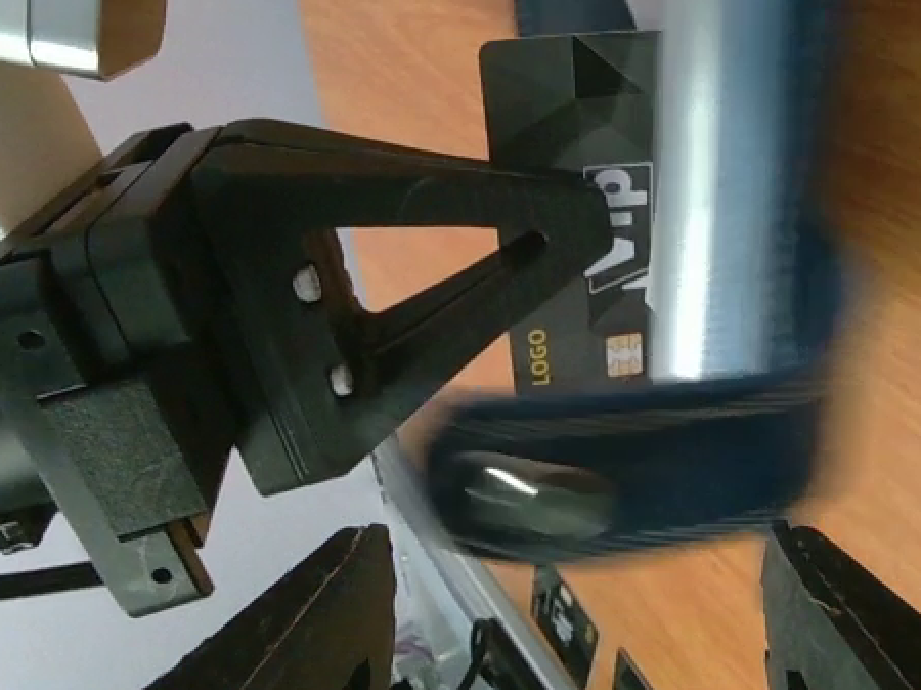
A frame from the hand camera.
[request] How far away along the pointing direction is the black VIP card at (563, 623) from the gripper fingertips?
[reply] 21.8 cm
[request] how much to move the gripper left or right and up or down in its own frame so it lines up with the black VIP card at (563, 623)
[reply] 0.7 cm to the left; 25.9 cm down
